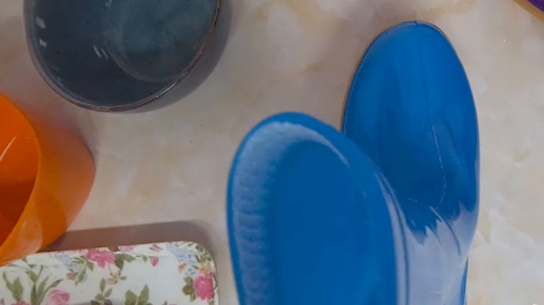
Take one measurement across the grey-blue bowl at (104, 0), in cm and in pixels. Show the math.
True size ≈ 13.0 cm
Endpoints: (25, 0), (222, 0)
Apparent size = 222 − 25 = 197 px
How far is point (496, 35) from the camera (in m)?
0.346
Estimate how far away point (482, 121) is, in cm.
34.1
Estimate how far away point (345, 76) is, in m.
0.360
